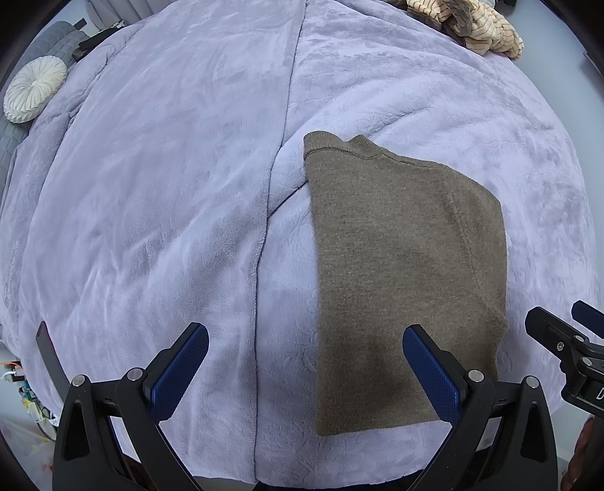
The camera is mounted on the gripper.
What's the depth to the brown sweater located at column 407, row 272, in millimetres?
About 187 mm.
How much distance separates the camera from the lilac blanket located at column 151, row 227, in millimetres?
Roughly 239 mm from the viewpoint.
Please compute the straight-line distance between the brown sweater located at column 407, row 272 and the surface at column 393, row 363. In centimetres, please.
My estimate is 7.9 cm.
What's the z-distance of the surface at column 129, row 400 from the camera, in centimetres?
Looks like 4.7 cm.
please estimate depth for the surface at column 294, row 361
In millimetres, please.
That's 209 mm.
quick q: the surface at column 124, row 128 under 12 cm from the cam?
Nope
